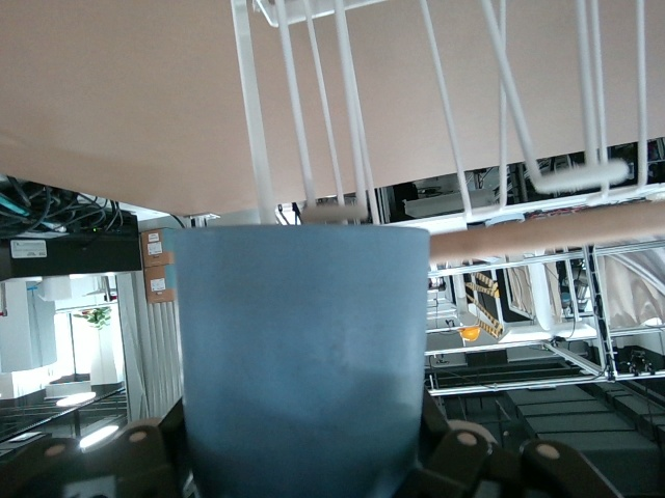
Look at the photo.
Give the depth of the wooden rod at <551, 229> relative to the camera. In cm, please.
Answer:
about 15.6 centimeters
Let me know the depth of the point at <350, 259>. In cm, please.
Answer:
about 8.6 centimeters
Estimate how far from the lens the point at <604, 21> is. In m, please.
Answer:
about 0.323 meters
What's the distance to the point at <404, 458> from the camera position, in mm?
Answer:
about 103 millimeters
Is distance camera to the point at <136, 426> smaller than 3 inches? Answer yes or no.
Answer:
no
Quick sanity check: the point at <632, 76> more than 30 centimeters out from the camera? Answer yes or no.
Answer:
yes
